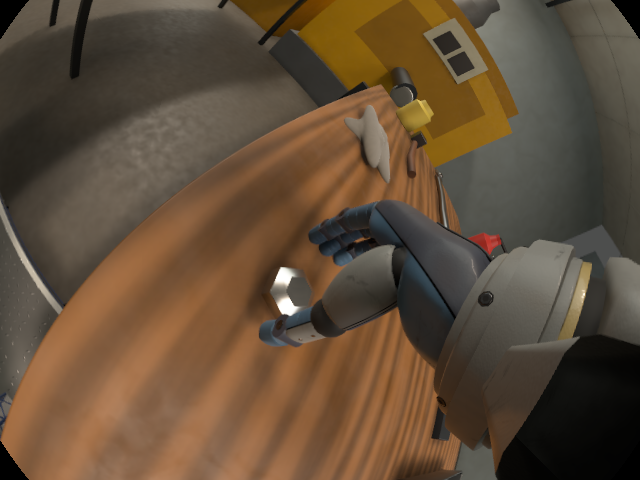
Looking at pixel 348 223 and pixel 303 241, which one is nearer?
pixel 348 223

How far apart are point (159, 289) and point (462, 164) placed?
14.428 ft

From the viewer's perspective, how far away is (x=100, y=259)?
1.770 ft

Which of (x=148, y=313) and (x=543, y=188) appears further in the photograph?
(x=543, y=188)

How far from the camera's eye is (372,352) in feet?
0.728

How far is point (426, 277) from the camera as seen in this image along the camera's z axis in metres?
0.062

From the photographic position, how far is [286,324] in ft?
0.348

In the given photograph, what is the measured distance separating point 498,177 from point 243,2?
487.3 cm

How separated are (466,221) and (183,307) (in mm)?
5000

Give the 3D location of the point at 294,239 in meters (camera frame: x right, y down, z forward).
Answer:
(-0.022, 0.000, 0.193)

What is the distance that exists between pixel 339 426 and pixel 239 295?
15.1 centimetres

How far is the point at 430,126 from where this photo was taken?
71.58 inches

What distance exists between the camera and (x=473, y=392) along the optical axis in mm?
32

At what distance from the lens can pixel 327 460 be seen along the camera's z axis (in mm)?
133

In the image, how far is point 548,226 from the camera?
312.6 centimetres

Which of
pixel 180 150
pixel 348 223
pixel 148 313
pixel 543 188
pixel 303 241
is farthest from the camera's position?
pixel 543 188

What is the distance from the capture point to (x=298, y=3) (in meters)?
1.290

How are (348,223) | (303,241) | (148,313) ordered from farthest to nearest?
(303,241), (348,223), (148,313)

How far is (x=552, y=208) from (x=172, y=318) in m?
5.624

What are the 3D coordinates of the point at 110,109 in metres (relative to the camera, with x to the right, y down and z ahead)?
(-1.000, -0.623, 0.622)

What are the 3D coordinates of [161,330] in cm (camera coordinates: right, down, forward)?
(-8.7, 5.0, 9.7)

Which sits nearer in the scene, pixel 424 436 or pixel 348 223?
pixel 348 223

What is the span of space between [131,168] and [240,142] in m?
0.651
